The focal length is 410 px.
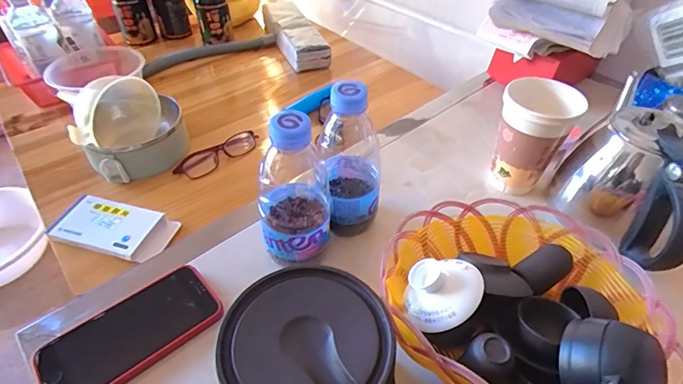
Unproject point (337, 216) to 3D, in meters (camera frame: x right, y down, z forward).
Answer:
(-0.004, 0.024, 0.406)

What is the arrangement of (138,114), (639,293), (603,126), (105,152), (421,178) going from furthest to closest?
1. (138,114)
2. (105,152)
3. (421,178)
4. (603,126)
5. (639,293)

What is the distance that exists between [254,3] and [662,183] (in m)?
0.931

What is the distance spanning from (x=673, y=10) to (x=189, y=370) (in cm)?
68.6

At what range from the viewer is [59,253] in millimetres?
512

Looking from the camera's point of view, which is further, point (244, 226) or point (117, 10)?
point (117, 10)

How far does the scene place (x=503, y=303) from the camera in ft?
1.050

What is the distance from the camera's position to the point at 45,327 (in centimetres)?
35.8

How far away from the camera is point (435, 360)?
27.6cm

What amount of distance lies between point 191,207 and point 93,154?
0.160 meters

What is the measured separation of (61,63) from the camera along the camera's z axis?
2.408ft

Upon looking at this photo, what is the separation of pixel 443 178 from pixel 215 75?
1.835 ft

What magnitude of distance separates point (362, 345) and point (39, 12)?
0.833 metres

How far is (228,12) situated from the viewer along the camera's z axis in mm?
891

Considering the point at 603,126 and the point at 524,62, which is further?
the point at 524,62

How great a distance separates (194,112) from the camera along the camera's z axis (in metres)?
0.739

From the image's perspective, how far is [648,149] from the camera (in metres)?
0.380

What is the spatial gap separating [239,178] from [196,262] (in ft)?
0.719

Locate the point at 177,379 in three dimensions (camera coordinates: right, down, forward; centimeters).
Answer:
(-13.1, 14.9, 32.6)

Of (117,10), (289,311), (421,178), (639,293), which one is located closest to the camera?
(289,311)

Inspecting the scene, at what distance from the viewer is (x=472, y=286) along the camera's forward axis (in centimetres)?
30.4

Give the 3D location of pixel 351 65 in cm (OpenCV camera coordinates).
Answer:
(2.2, -26.6, 86.1)

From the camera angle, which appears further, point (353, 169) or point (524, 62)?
point (524, 62)
